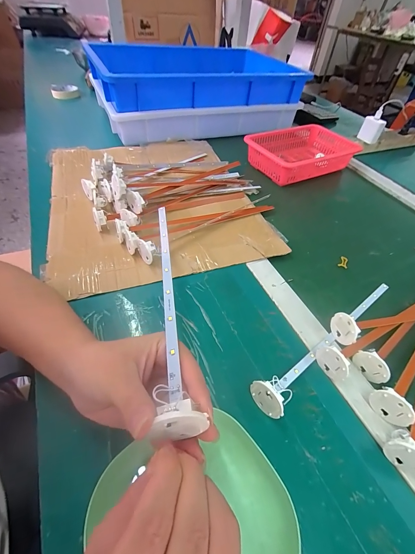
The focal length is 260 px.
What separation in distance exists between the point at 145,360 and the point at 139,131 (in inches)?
25.29

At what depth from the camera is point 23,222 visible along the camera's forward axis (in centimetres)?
172.4

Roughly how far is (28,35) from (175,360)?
9.420 ft

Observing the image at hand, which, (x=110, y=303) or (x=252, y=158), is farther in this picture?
(x=252, y=158)

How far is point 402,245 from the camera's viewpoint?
484 mm

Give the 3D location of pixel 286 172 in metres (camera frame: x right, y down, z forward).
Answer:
(0.168, -0.225, 0.561)

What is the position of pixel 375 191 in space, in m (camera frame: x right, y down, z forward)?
(0.396, -0.202, 0.617)

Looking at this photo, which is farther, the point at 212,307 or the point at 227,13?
the point at 227,13

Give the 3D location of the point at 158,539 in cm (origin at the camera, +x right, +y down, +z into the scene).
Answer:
(-2.2, 11.4, 11.5)

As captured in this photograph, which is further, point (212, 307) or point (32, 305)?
point (212, 307)

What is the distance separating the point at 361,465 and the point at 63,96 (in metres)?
1.23

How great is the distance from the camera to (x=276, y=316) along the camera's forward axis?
35.0 centimetres

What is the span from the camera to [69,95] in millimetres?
927

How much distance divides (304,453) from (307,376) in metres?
0.08

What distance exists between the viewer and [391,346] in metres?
0.32

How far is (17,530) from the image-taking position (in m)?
0.36

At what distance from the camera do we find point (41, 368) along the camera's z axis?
0.784 ft

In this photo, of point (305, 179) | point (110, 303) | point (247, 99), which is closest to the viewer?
point (110, 303)

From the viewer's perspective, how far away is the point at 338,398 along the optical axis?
287 mm

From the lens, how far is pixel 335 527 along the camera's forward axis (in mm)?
219

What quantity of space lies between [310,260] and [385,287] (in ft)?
0.39

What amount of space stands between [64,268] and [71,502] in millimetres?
282

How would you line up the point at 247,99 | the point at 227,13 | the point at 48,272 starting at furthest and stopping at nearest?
the point at 227,13 → the point at 247,99 → the point at 48,272
